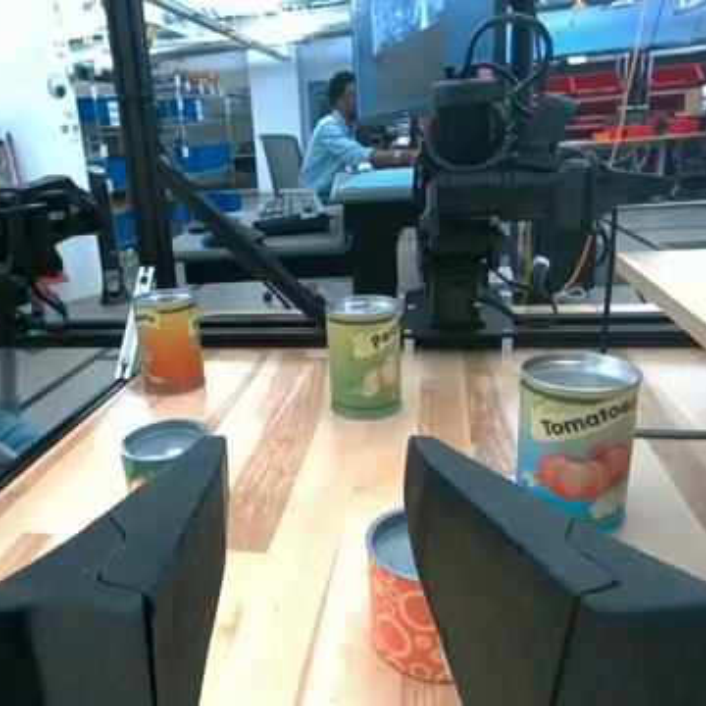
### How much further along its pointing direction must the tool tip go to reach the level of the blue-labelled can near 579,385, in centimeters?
approximately 24.7cm

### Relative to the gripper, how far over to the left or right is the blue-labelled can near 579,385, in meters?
right: 0.176m

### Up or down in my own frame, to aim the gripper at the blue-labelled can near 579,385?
down

